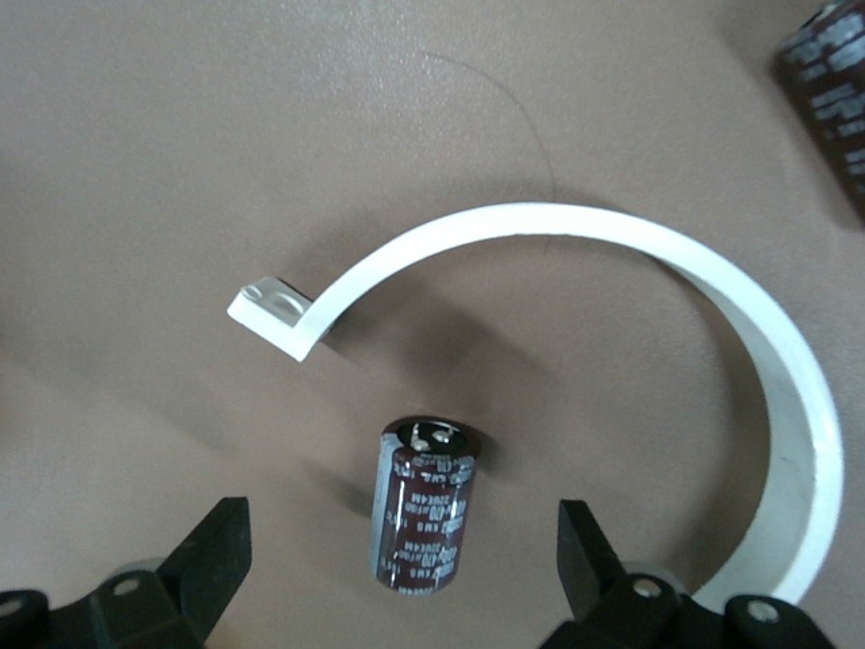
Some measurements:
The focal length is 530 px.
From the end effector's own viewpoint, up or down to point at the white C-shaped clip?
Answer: up
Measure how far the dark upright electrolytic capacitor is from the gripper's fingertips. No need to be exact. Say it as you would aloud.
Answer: twenty millimetres
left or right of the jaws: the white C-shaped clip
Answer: right
